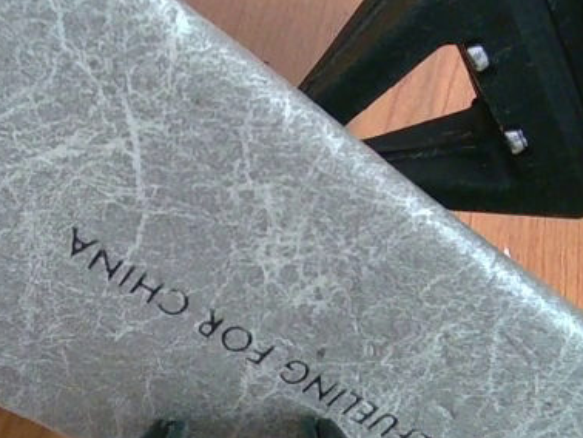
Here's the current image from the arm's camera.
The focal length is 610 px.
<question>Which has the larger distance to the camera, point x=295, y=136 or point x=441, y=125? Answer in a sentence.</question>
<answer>Comparing point x=295, y=136 with point x=441, y=125, the object at greater depth is point x=441, y=125.</answer>
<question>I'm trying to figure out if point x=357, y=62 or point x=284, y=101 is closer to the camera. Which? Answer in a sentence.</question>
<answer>Between point x=357, y=62 and point x=284, y=101, the lens is nearest to point x=284, y=101.</answer>
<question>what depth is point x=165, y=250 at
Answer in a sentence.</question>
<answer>The camera depth at point x=165, y=250 is 7.9 cm.</answer>
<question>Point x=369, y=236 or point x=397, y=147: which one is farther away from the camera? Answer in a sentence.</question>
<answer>Ranking point x=369, y=236 and point x=397, y=147 by depth, the farther comes out as point x=397, y=147.</answer>
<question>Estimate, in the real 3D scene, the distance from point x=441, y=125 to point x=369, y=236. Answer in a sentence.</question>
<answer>The real-world distance between point x=441, y=125 and point x=369, y=236 is approximately 9.5 cm.</answer>
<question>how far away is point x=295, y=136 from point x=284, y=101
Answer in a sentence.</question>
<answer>Point x=284, y=101 and point x=295, y=136 are 0.5 cm apart.</answer>
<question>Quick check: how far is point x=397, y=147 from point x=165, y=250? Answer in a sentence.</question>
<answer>The real-world distance between point x=397, y=147 and point x=165, y=250 is approximately 10.0 cm.</answer>
